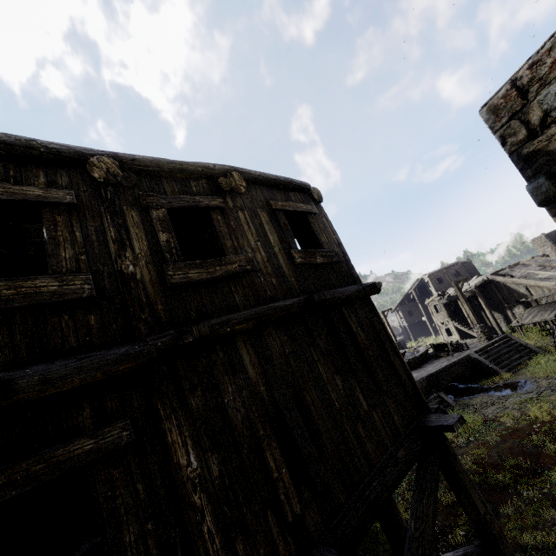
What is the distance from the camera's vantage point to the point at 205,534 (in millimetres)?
2559

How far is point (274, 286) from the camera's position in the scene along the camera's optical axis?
4.62 metres

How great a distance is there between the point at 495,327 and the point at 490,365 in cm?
1124

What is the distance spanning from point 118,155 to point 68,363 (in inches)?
116

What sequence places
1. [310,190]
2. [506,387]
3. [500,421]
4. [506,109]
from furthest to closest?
[506,387], [500,421], [310,190], [506,109]

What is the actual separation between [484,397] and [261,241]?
55.4 feet

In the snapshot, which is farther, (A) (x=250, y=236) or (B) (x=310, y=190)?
(B) (x=310, y=190)

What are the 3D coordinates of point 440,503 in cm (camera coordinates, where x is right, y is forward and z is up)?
(520, 888, -720)

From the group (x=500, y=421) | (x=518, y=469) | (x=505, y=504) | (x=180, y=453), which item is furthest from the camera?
(x=500, y=421)

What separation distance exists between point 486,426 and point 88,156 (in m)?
16.4

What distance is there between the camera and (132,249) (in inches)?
139

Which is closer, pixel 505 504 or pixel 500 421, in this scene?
pixel 505 504

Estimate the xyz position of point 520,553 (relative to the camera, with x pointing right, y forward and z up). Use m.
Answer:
(5.79, 6.63, -6.58)

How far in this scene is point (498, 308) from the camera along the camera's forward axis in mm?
27594

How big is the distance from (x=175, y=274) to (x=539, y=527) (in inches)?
433

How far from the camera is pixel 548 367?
14.8 m

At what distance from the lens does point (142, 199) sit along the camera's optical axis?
12.7 ft

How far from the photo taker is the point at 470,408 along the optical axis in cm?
1440

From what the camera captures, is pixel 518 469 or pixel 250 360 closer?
pixel 250 360

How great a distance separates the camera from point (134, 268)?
3.39 metres

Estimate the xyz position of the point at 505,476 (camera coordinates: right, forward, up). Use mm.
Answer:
(7674, 9391, -6705)

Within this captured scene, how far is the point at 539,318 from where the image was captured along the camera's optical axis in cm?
2200

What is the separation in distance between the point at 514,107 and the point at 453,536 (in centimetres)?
1062
